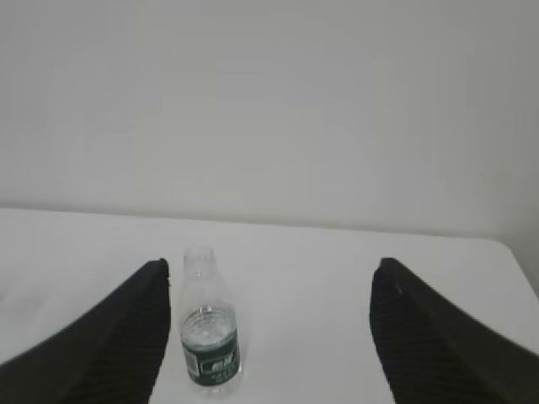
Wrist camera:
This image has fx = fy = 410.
depth of the bottle at [208, 328]
Give it in cm. No need to be exact. Tell me briefly.

41 cm.

Do we move right or left to line up with the bottle at [208, 328]? Answer in a sentence.

Pretty sure it's left.

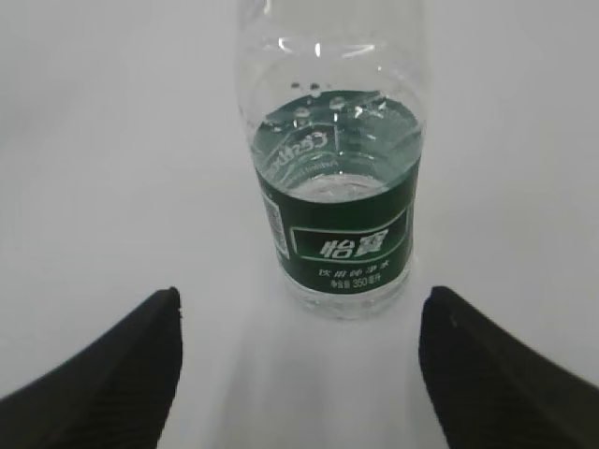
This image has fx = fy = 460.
depth of the bottle at [331, 70]
Give it in cm. No need to be exact. Tell me briefly.

34 cm.

Do we move right or left to line up with the bottle at [331, 70]? Answer in a sentence.

Pretty sure it's right.

